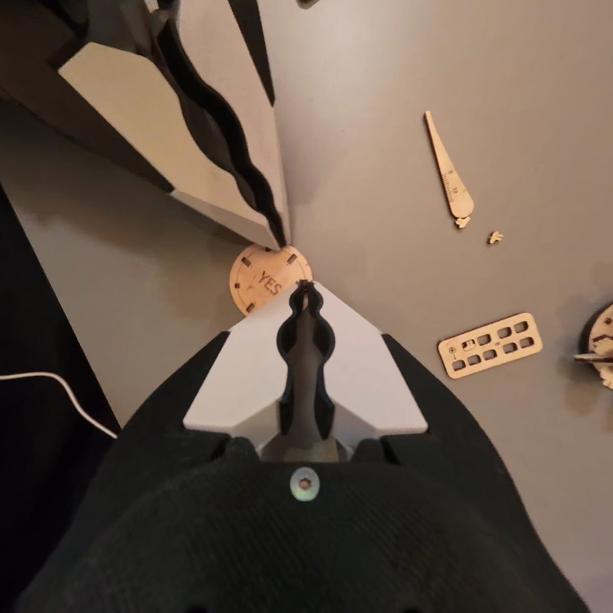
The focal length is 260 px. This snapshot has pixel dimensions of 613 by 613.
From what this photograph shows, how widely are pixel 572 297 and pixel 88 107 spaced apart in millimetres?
234

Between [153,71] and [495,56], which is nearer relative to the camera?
[153,71]

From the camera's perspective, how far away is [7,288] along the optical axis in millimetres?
178

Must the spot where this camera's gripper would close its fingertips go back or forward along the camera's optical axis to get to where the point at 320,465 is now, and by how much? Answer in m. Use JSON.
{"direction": "back", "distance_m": 0.100}

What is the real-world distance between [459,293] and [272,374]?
12.8cm

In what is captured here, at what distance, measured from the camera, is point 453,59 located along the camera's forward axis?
0.135 metres

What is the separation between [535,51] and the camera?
5.16 inches

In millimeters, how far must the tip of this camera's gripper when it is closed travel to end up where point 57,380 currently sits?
192

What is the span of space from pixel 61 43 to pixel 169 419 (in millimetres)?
107

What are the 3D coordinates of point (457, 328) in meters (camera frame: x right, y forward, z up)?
(0.091, 0.155, -0.013)

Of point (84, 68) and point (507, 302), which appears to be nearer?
point (84, 68)

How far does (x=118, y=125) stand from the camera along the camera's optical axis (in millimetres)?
84

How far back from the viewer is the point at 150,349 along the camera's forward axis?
0.178 metres

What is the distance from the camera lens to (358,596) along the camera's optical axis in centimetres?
3.8

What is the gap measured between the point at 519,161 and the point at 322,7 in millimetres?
135

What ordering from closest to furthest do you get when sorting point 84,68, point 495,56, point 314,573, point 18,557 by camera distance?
point 314,573 → point 84,68 → point 495,56 → point 18,557

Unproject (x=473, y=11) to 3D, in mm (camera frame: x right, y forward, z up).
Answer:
(85, 131, 151)

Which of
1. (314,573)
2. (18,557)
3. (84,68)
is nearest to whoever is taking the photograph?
(314,573)

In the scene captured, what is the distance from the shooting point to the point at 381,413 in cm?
6.7

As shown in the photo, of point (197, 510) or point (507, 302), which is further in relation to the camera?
point (507, 302)

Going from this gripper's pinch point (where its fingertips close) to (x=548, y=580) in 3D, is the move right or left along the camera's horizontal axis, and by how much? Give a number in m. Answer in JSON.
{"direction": "right", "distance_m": 0.039}

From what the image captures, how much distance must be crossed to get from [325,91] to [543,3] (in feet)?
0.369

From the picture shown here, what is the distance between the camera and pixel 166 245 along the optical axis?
0.545ft

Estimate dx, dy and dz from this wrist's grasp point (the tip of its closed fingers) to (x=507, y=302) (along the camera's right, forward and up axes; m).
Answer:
(0.117, -0.003, -0.012)

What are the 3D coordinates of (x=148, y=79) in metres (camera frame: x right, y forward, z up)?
(-0.052, 0.085, 0.075)

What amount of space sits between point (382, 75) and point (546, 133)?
0.092 meters

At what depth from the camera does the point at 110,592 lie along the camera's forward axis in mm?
38
